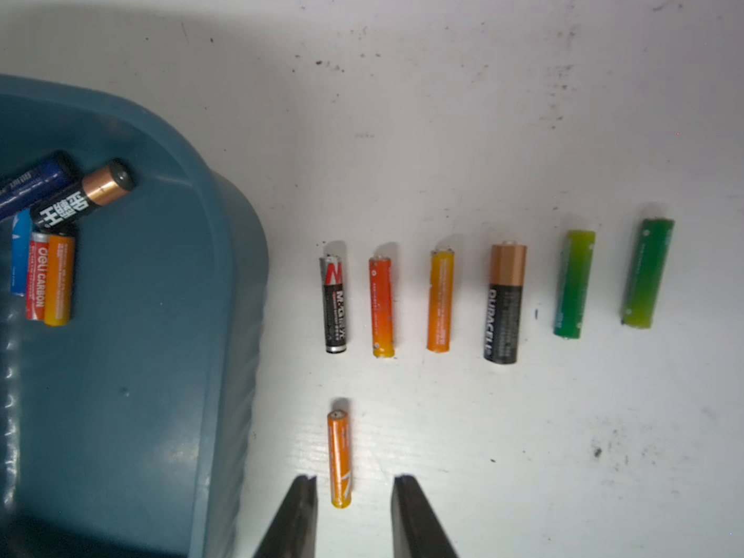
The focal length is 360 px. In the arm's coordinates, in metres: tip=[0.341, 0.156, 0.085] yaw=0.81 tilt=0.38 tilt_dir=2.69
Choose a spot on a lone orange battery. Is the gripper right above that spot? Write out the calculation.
Lone orange battery: pixel (340, 458)
Going straight down, the gripper lands at: (365, 388)
Error right in the image ≈ -0.011 m
Error up in the image ≈ -0.029 m
Image right, in the arm's axes = (cos(yaw), sin(yaw)) = (cos(0.81), sin(0.81)) = (0.689, 0.724)
Image up, in the arm's axes = (-sin(yaw), cos(yaw)) = (-0.724, 0.689)
Move = error right × image right + error up × image up = -0.011 × (0.689, 0.724) + (-0.029) × (-0.724, 0.689) = (0.013, -0.028) m
Target = tip + move = (0.341, 0.156) + (0.013, -0.028) = (0.354, 0.128) m
Distance to move = √(0.013² + (-0.028)²) = 0.031 m
Lined up (within 0.02 m)? 0.031 ≥ 0.02, so no
